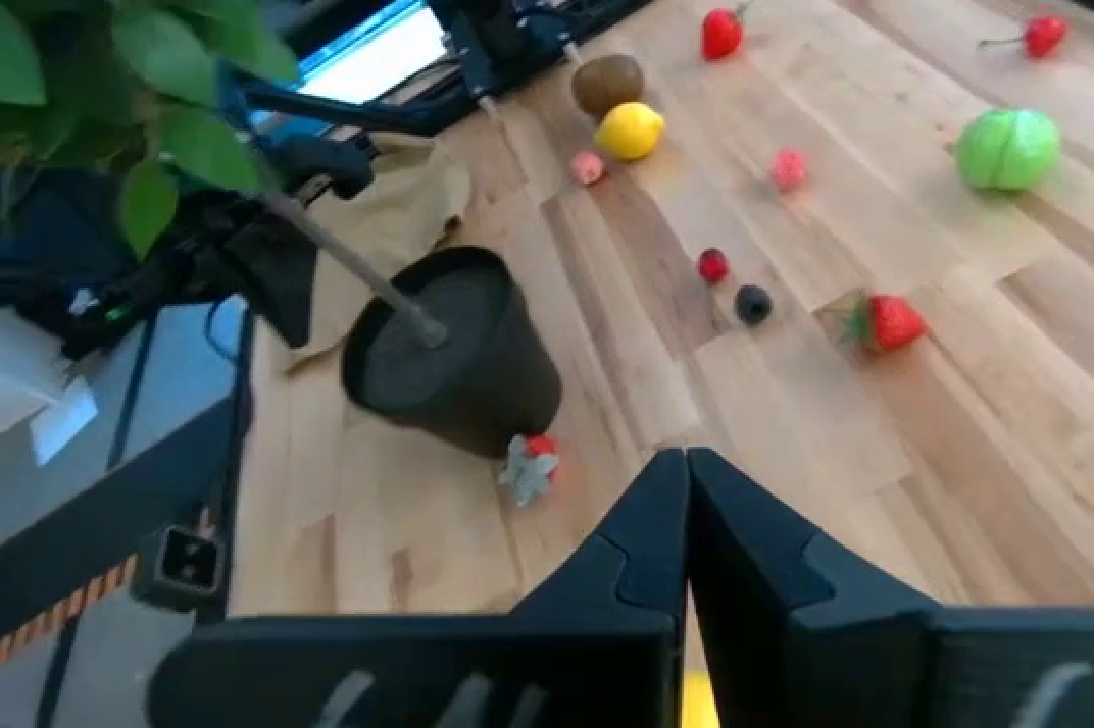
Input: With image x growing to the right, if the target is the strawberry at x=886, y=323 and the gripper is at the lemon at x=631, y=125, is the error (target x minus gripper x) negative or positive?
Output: positive
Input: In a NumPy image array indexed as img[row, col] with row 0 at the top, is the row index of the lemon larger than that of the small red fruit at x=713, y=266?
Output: no
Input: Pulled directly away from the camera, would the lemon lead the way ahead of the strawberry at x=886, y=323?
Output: yes
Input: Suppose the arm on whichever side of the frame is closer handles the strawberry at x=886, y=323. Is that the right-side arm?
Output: yes
